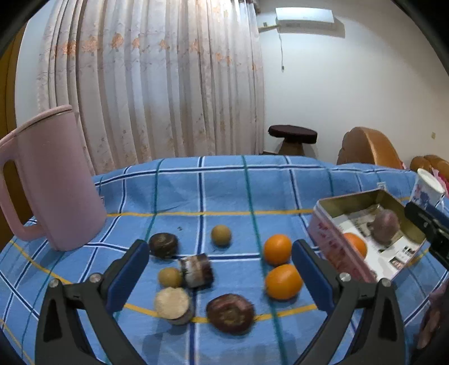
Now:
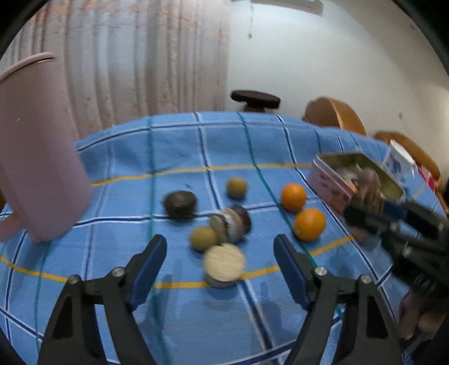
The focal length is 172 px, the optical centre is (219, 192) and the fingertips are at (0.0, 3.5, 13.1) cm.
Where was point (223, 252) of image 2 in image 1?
[173, 294]
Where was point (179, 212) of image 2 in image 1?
[159, 252]
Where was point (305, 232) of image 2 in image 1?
[273, 291]
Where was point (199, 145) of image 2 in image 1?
[198, 189]
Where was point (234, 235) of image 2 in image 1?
[191, 281]
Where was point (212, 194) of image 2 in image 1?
[198, 239]
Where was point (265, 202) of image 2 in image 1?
[248, 252]
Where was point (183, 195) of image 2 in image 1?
[165, 237]
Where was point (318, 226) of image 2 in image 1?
[291, 286]
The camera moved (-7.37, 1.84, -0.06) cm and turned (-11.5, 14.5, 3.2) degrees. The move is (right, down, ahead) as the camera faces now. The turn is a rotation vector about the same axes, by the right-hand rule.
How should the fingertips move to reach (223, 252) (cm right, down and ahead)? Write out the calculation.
Same point in image 1: (173, 294)
Lens distortion: too large to triangulate
Estimated depth ~ 13.1 cm
Right of the camera ~ 0.3 cm
Down from the camera ~ 4.8 cm
From the fingertips = (right, down, depth) - fingertips = (0.3, 4.8, 13.1) - (0.0, 3.5, 13.1) = (0.3, 1.3, 0.0) cm
Would closing now pinch that exact spot? maybe
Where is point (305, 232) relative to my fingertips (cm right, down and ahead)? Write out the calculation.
Same point in image 1: (273, 291)
Lens distortion: large, but it mostly cancels out here
Without the rotation = (273, 291) rotated by (11.5, -14.5, -3.2) degrees = (229, 244)
Shift in x = 229 - 305 = -76 px
Pixels from centre = 229 - 219 = 10 px
Depth = (focal length * move right - pixels from centre * move ahead) / shift = (172 * (-7.37) - 10 * (-0.06)) / (-76) = (-1267.64 - (-0.6)) / (-76) = -1267.04 / (-76) = 16.7 cm
Right of the camera ~ 9.4 cm
Down from the camera ~ 4.4 cm
From the fingertips = (right, down, depth) - fingertips = (9.4, 4.4, 16.7) - (0.0, 3.5, 13.1) = (9.4, 0.9, 3.6) cm
Would closing now pinch that exact spot? no
